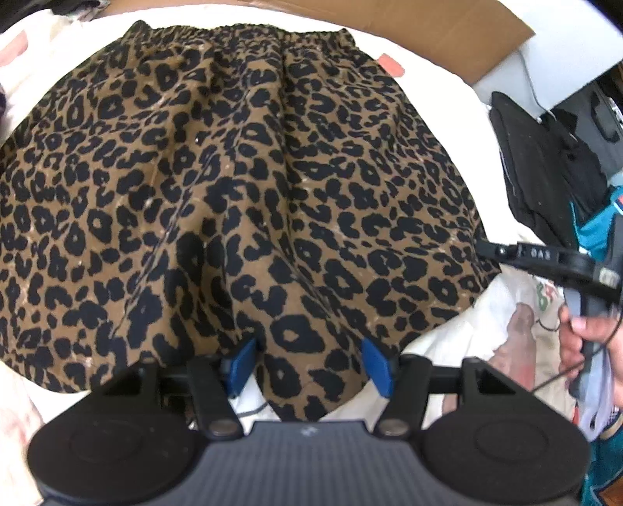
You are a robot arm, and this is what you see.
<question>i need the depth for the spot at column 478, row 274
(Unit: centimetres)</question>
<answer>Approximately 23.3 cm</answer>
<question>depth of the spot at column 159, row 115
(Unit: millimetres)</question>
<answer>Approximately 178 mm</answer>
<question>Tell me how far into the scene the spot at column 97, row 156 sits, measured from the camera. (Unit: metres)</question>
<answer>Approximately 0.161 m</answer>
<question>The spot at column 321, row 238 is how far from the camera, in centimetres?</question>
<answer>Approximately 19.9 cm</answer>
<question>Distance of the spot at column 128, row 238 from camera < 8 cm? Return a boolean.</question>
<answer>False</answer>
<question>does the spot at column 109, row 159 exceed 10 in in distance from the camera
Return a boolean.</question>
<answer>False</answer>
